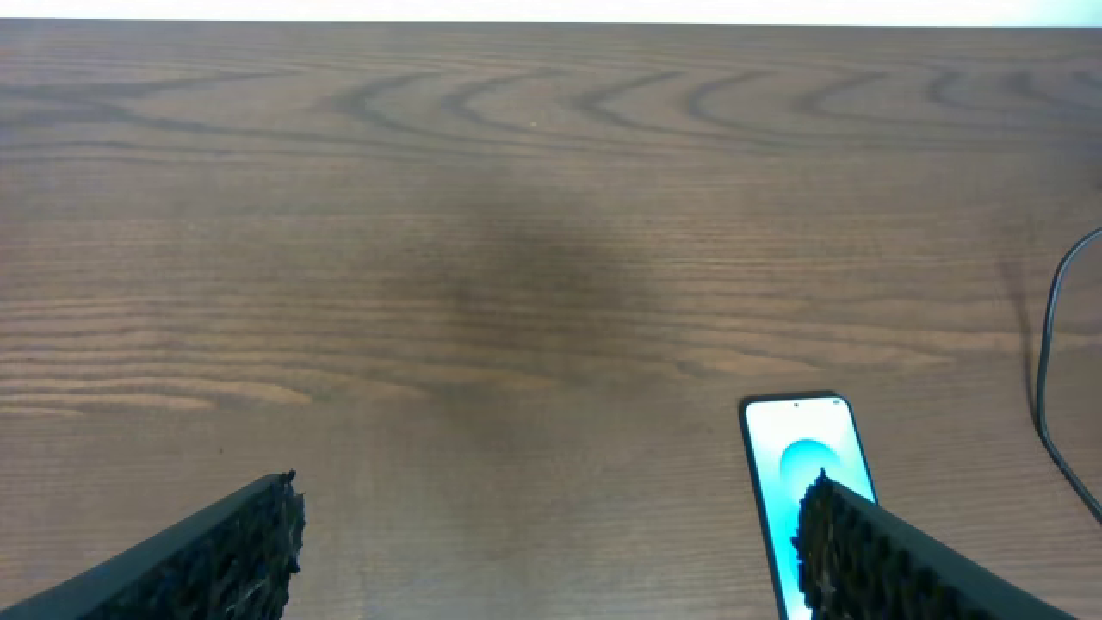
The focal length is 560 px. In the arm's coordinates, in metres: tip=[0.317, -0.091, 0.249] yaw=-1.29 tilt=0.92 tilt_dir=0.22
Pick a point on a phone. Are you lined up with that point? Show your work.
Phone: at (801, 438)
Where the gripper would land if it went straight down: (510, 563)
Gap right in the image ≈ 0.185 m
Gap up in the image ≈ 0.076 m
Image right, in the arm's axes = (cos(yaw), sin(yaw)) = (cos(-1.29), sin(-1.29)) = (0.277, -0.961)
Image up, in the arm's axes = (-sin(yaw), cos(yaw)) = (0.961, 0.277)
Move = gap right · image right + gap up · image up = 0.185 · (0.277, -0.961) + 0.076 · (0.961, 0.277) = (0.124, -0.157) m
New position = tip + move = (0.317, -0.091) + (0.124, -0.157) = (0.441, -0.248) m
Length of the move = √(0.124² + (-0.157)²) = 0.200 m
Lined up (within 0.02 m)? 0.200 ≥ 0.02, so no
